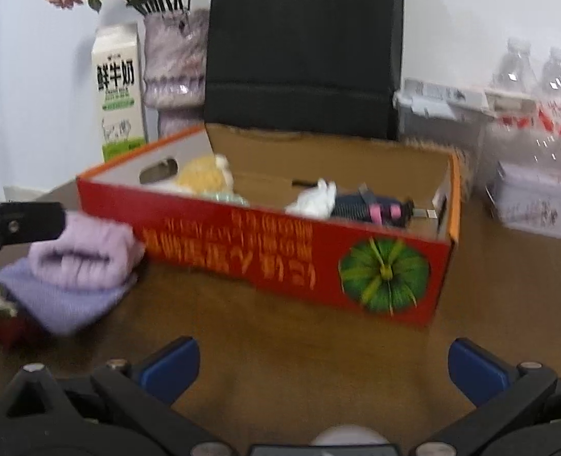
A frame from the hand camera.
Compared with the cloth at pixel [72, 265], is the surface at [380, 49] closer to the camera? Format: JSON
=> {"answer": false}
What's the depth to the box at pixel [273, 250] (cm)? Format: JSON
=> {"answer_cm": 26.3}
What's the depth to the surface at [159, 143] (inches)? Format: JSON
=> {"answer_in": 17.0}
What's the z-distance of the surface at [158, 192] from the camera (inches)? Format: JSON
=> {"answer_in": 11.1}
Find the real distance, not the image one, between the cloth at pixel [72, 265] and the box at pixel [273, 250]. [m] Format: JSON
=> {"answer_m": 0.165}
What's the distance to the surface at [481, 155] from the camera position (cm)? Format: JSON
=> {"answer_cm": 43.3}
